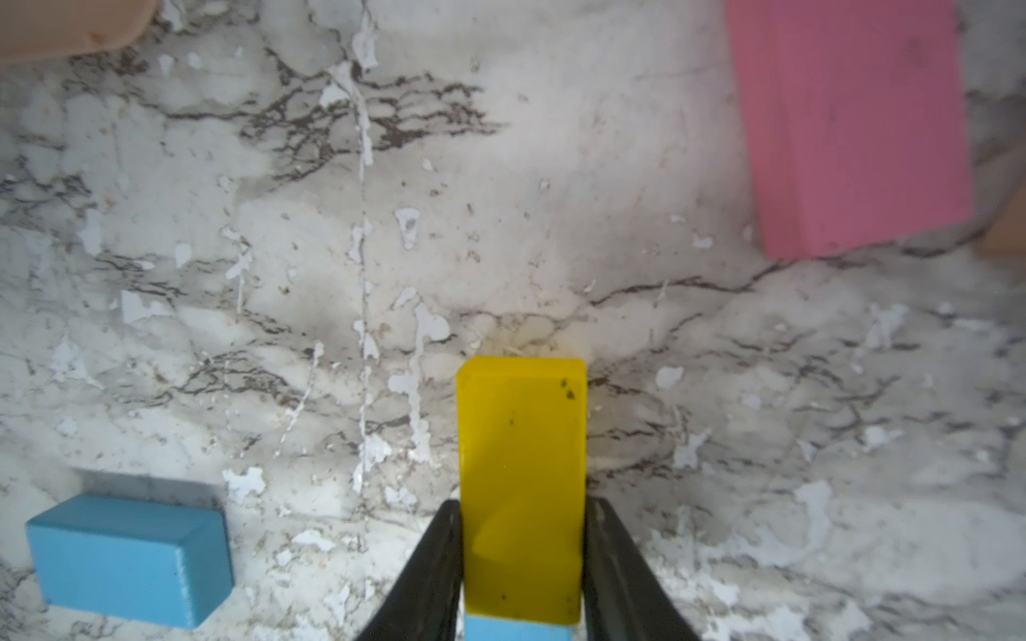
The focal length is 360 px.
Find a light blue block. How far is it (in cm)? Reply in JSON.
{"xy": [130, 559], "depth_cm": 10.8}
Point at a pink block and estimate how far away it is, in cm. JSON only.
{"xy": [846, 70], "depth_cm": 6.4}
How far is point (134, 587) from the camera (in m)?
0.11
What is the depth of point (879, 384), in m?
0.09
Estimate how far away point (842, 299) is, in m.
0.08
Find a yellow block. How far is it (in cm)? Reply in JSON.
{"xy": [521, 399], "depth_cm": 7.9}
